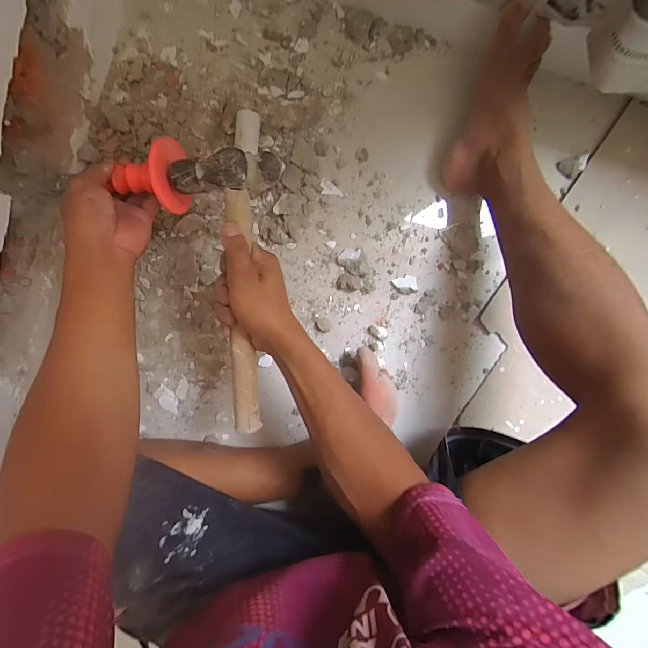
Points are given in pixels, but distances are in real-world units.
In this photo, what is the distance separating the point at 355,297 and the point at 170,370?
0.965ft

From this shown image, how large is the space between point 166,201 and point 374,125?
0.324m

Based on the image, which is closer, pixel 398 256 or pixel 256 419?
pixel 256 419

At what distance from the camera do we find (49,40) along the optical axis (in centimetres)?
38.8

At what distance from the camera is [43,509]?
0.851 ft

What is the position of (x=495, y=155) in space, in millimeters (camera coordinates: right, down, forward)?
(225, -221, 463)

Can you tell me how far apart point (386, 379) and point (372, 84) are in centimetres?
43.4

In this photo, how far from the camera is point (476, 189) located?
1.623ft

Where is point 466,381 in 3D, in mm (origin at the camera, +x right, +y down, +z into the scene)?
(227, 91, 561)

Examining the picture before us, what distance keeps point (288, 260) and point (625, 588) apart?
88.3 cm

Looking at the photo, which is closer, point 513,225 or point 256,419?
point 256,419

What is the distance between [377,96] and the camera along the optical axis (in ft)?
1.705

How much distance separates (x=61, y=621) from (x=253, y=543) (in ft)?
0.778

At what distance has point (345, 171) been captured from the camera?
52.1 centimetres

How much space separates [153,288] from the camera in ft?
1.651

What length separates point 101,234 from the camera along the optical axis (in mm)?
347

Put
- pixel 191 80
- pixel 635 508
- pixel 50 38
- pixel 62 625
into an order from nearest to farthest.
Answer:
pixel 62 625 < pixel 635 508 < pixel 50 38 < pixel 191 80

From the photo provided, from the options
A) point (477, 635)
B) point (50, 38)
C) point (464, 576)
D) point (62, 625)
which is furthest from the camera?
point (50, 38)

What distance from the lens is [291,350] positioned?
1.187 feet

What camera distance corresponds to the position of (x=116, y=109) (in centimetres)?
45.9

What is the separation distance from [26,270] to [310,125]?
1.355ft

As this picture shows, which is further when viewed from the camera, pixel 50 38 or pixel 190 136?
pixel 190 136

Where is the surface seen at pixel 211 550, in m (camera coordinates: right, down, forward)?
(-0.132, 0.266, 0.413)
